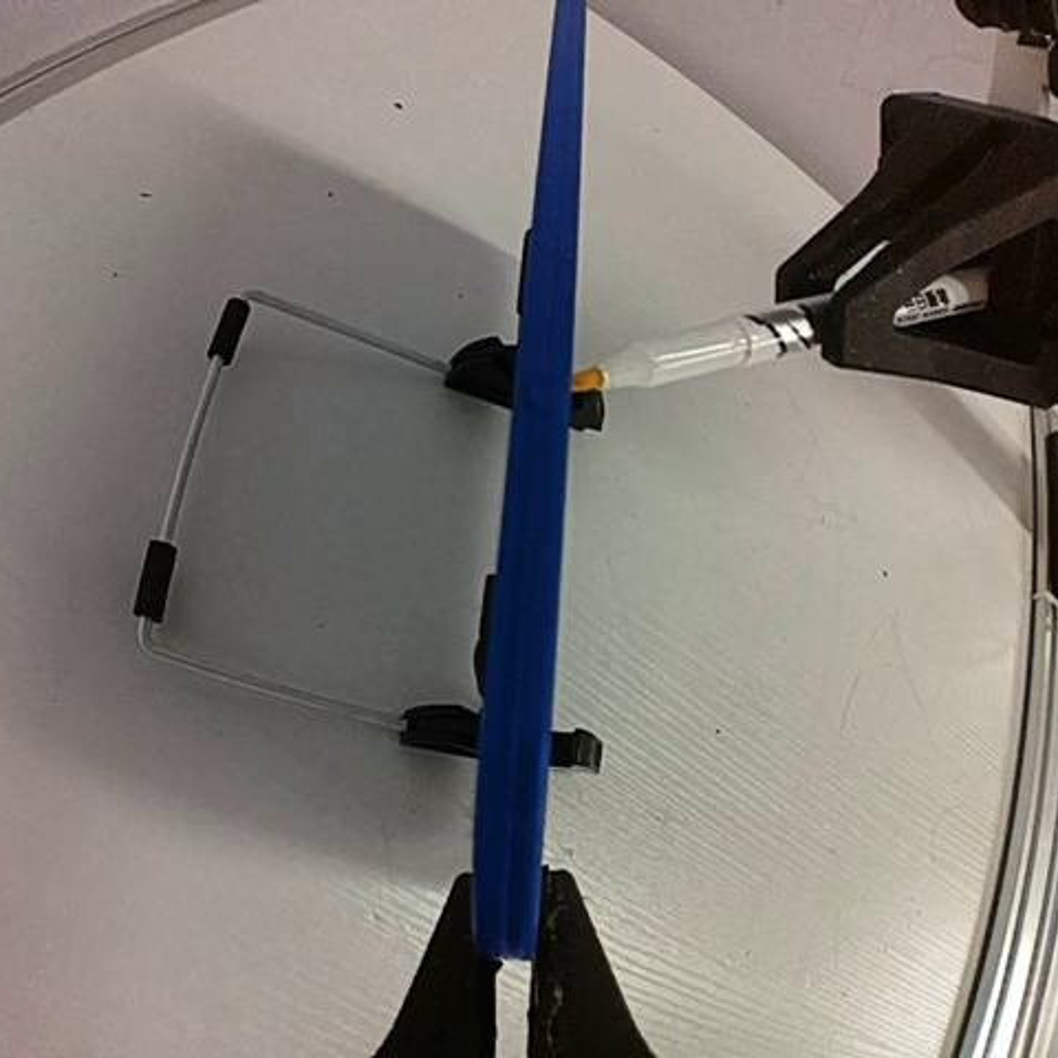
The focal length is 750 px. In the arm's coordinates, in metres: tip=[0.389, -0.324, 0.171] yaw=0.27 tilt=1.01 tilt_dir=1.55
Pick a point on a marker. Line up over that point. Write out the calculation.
Marker: pixel (728, 342)
Going straight down, the gripper lands at: (323, 886)
Error right in the image ≈ 0.028 m
Error up in the image ≈ 0.088 m
Image right, in the arm's axes = (cos(yaw), sin(yaw)) = (cos(0.27), sin(0.27)) = (0.964, 0.267)
Image up, in the arm's axes = (-sin(yaw), cos(yaw)) = (-0.267, 0.964)
Move = error right × image right + error up × image up = 0.028 × (0.964, 0.267) + 0.088 × (-0.267, 0.964) = (0.003, 0.092) m
New position = tip + move = (0.389, -0.324) + (0.003, 0.092) = (0.392, -0.232) m
Length of the move = √(0.003² + 0.092²) = 0.092 m
Already lined up (within 0.02 m)? 0.092 ≥ 0.02, so no
